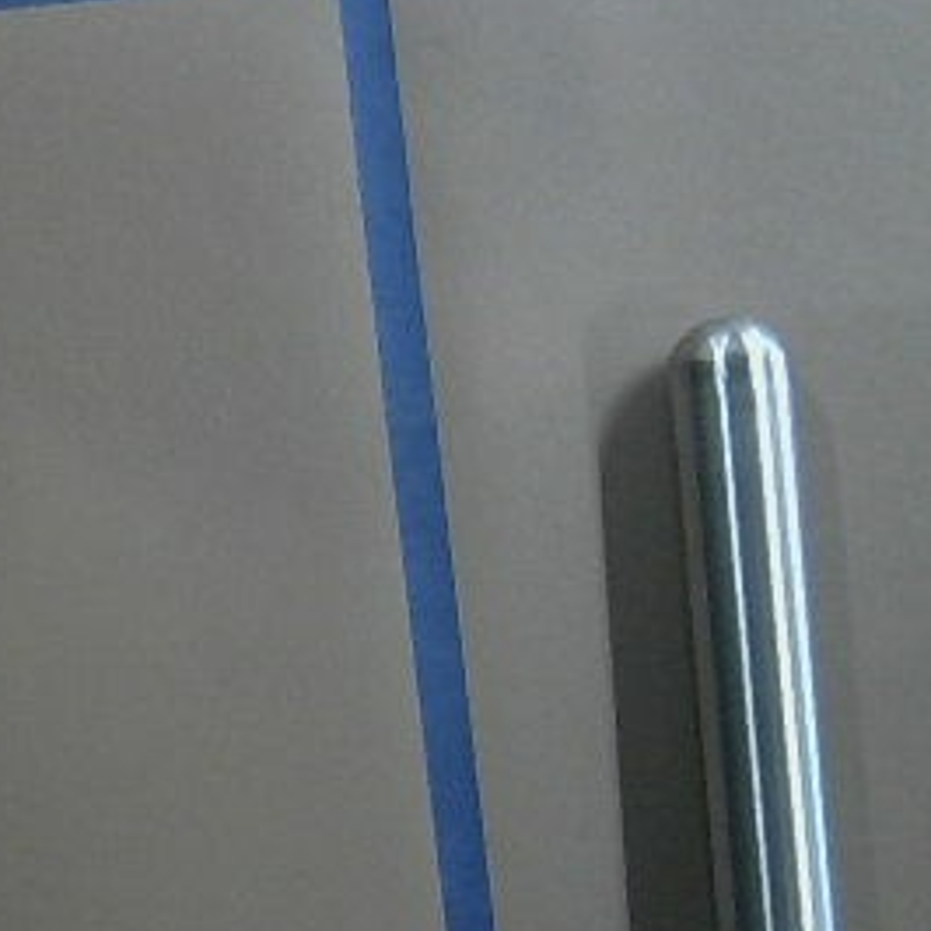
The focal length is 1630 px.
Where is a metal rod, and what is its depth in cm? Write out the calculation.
Location: (733, 386)
Endpoints: (708, 778), (823, 768)
Apparent size = √((823 − 708)² + (778 − 768)²) = 115 px
Real size ≈ 2.2 cm
Distance = focal length × real size / apparent size = 1630 × 2.2 / 115 = 31.2 cm
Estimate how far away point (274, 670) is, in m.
0.324
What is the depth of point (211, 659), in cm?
32.3
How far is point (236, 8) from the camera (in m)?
0.318
